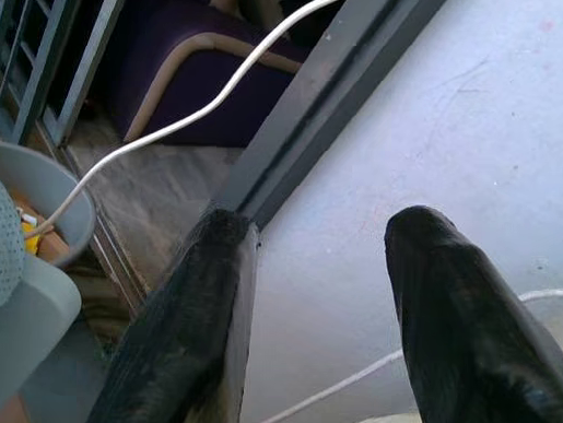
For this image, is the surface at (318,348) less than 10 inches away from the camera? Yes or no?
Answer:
No.
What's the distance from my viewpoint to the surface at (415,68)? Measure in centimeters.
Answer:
50.8 centimeters or so.
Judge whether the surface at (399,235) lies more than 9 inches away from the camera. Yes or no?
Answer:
No.
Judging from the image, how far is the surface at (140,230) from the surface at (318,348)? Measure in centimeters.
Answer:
Straight line: 69.4 centimeters.
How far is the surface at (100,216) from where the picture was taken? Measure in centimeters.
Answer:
Approximately 112.8 centimeters.
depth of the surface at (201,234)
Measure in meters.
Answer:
I'd say 0.080 meters.
